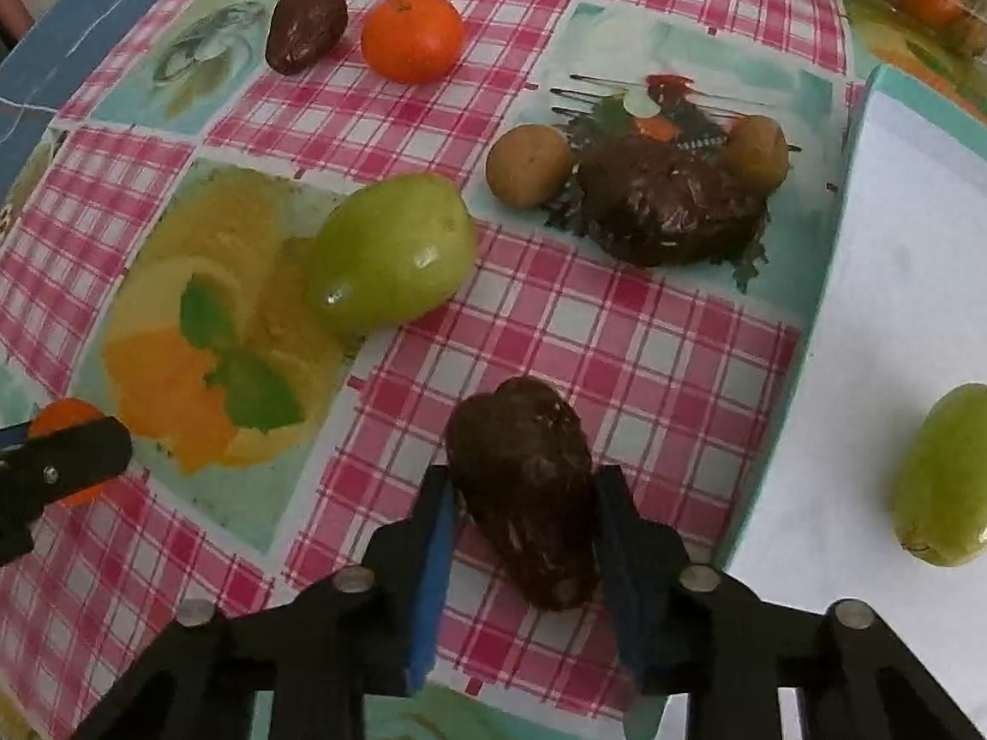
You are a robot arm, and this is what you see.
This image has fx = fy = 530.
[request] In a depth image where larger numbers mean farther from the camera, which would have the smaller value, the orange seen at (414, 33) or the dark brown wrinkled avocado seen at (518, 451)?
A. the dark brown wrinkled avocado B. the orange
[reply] A
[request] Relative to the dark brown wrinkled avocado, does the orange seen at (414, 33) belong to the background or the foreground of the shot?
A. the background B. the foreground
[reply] A
